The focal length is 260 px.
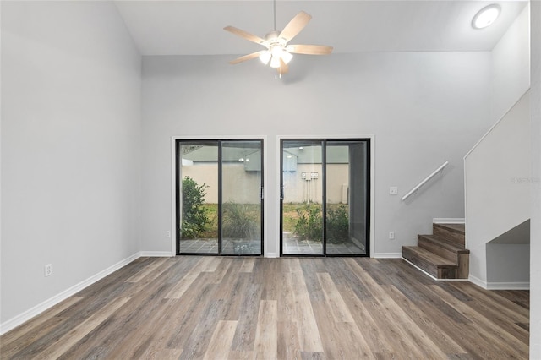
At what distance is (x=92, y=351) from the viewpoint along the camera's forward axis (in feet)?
6.24

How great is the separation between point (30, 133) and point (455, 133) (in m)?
5.61

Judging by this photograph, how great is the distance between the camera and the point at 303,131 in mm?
4363

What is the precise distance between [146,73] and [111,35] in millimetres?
837

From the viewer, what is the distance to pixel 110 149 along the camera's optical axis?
3605 millimetres

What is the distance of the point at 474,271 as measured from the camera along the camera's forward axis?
10.7 feet

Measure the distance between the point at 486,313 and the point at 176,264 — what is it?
381cm

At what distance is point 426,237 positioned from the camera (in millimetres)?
4090

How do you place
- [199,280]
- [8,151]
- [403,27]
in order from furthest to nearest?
[403,27] → [199,280] → [8,151]

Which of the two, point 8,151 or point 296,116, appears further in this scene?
point 296,116

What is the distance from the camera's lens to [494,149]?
2.83 m

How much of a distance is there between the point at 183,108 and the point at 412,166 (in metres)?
3.94

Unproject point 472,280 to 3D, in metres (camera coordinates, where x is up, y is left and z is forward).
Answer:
(-1.27, -2.54, 3.28)

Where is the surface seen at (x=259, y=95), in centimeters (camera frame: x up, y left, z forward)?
(141, 19, 436)

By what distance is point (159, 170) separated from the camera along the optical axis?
4426mm

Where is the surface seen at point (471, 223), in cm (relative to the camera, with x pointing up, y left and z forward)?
(-55, -255, 330)

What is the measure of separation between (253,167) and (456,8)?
376cm

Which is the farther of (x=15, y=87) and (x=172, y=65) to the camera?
(x=172, y=65)

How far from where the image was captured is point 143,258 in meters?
4.30

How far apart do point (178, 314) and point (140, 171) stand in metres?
2.78

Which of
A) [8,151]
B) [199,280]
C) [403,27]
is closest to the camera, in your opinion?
[8,151]

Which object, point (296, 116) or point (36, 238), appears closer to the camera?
point (36, 238)

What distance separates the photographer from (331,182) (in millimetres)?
4414
